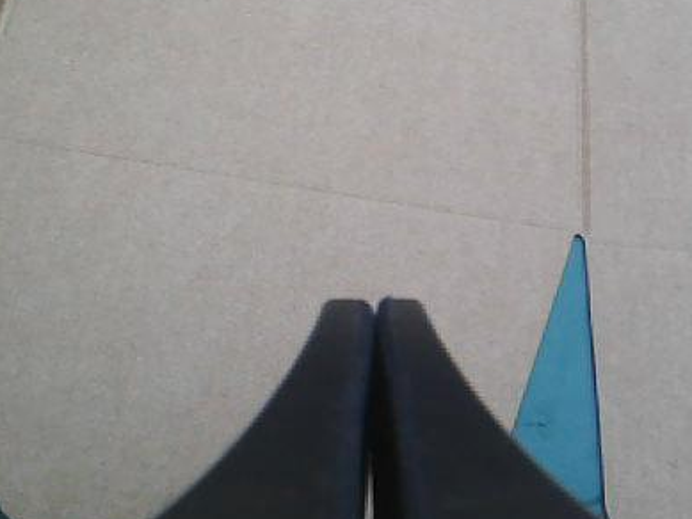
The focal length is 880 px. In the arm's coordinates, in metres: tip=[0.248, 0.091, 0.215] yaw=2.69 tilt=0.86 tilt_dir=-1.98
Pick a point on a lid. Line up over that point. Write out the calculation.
Lid: at (331, 13)
Spot straight below the gripper: (384, 482)
Error right in the picture ≈ -0.019 m
Error up in the picture ≈ 0.153 m
Picture right, in the arm's axes = (cos(yaw), sin(yaw)) = (cos(2.69), sin(2.69)) = (-0.900, 0.436)
Picture up, in the arm's axes = (-sin(yaw), cos(yaw)) = (-0.436, -0.900)
Move = error right * picture right + error up * picture up = -0.019 * (-0.900, 0.436) + 0.153 * (-0.436, -0.900) = (-0.050, -0.146) m
New position = tip + move = (0.248, 0.091) + (-0.050, -0.146) = (0.198, -0.055) m
Length of the move = sqrt((-0.050)^2 + (-0.146)^2) = 0.154 m
Lined up to begin with (within 0.02 m)? 0.154 >= 0.02, so no
